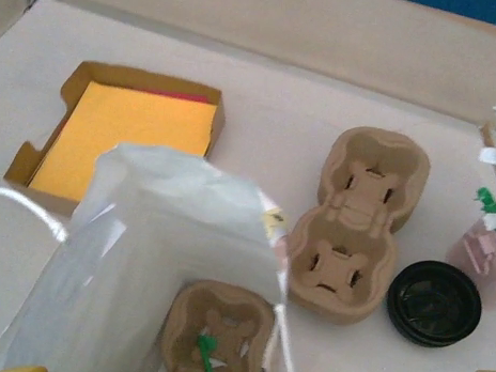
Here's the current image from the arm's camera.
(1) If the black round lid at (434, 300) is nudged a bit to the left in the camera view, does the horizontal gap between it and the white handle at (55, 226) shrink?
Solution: Yes
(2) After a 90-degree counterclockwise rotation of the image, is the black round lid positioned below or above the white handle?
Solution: Above
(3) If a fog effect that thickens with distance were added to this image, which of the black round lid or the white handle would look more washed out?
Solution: The black round lid
